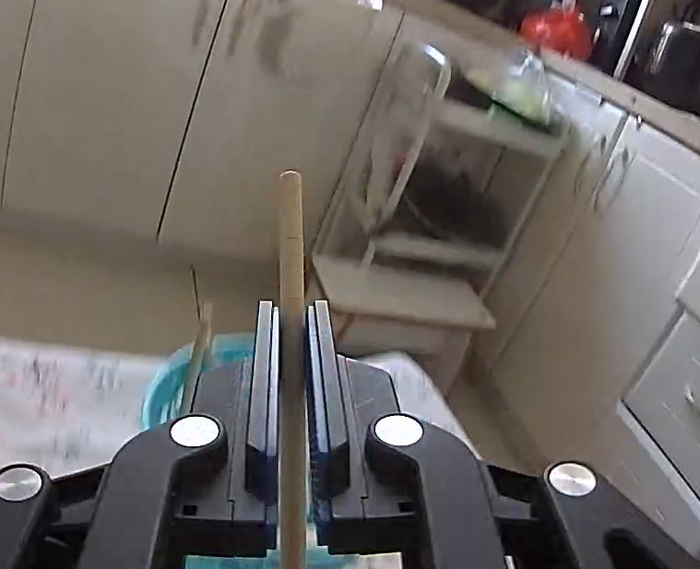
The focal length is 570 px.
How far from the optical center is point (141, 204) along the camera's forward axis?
1.19 metres

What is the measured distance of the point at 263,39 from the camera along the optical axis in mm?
1039

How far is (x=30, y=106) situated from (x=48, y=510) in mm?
1160

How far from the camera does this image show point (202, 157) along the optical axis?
116.4 centimetres

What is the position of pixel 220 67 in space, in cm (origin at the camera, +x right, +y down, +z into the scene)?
(-25.7, -43.1, 105.8)

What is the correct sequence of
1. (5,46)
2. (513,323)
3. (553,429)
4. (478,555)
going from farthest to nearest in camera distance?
1. (513,323)
2. (553,429)
3. (5,46)
4. (478,555)

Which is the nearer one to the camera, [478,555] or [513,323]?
[478,555]

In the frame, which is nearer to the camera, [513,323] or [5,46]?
[5,46]

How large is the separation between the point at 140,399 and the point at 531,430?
3.176 feet

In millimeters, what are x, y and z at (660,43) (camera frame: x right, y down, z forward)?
(738, -509, 1087)

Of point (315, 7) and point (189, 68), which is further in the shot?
point (189, 68)

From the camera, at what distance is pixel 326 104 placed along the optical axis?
46.17 inches

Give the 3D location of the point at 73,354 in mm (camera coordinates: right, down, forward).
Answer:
(-224, 66, 429)

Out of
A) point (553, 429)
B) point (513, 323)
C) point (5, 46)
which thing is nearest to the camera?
point (5, 46)

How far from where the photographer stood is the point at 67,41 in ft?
3.05

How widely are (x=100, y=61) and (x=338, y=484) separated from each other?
1117 millimetres

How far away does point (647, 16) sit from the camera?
1144 mm

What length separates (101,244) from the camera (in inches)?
48.15

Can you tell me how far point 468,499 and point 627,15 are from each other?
1.47m

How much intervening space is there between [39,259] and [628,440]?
4.153ft

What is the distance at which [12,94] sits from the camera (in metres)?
0.95

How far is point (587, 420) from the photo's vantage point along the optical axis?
1.05 metres

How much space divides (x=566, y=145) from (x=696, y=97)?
0.34m
